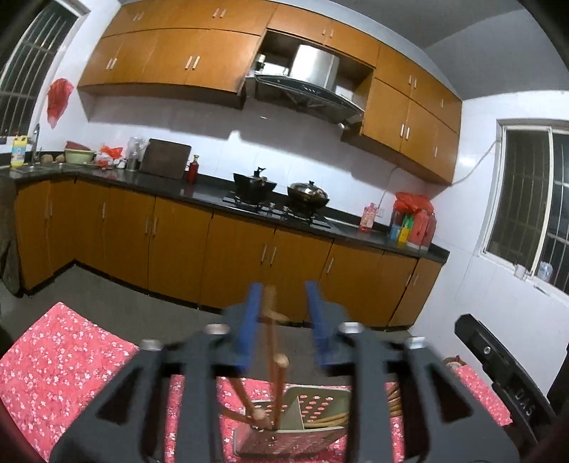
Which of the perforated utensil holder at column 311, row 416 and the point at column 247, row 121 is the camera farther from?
the point at column 247, row 121
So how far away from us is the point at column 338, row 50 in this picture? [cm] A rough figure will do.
123cm
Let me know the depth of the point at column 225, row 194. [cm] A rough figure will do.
153cm
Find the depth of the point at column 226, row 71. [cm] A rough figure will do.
118cm
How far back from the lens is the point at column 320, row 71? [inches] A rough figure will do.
52in
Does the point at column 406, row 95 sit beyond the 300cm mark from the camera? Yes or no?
no
